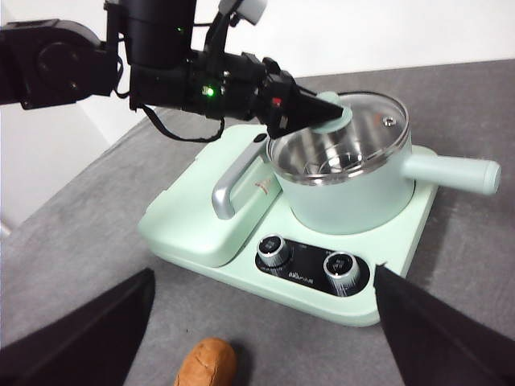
Question: How far laterally do the gripper fingers have to travel to be aligned with the potato near 205,363? A rough figure will do.
Answer: left 6 cm

Question: How far is it from the fingertips to the lid near 355,121? A rough figure will do.
Answer: ~31 cm

Question: From the fingertips, how far forward (along the gripper axis) is the potato near 205,363? A rough figure will do.
Answer: ~17 cm

